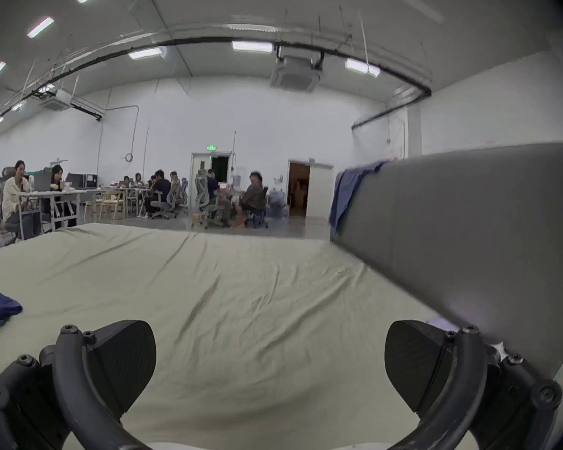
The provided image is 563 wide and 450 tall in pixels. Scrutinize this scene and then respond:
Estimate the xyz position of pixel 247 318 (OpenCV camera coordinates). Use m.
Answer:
(-0.083, 0.235, 0.471)

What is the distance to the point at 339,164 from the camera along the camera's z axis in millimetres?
7424

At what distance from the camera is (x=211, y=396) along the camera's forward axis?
0.233 meters

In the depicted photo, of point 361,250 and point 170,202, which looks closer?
point 361,250

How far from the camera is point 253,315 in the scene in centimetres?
48.5

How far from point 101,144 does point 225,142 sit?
5.497 metres

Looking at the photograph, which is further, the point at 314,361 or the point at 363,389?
the point at 314,361

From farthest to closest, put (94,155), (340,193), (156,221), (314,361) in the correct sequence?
(94,155) → (156,221) → (340,193) → (314,361)

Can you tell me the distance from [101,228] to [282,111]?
7.265m

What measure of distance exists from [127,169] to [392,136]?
422.00 inches

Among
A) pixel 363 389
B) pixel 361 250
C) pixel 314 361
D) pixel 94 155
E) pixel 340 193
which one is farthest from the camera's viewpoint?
pixel 94 155

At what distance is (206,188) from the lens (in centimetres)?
376.1

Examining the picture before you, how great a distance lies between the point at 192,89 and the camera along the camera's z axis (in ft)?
20.191

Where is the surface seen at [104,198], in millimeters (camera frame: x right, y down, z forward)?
(-4457, -663, 3834)

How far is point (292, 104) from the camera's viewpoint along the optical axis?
6.826 metres

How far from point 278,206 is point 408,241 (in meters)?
5.853

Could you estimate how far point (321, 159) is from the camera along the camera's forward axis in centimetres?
729.3

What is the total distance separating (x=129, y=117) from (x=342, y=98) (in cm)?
865.0

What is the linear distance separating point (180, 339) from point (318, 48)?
14.610 feet

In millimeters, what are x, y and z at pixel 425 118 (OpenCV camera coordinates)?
(5613, -4054, 5938)

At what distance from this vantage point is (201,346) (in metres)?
0.344

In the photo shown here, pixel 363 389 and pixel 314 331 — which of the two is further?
pixel 314 331

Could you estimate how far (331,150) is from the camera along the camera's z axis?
7.296m
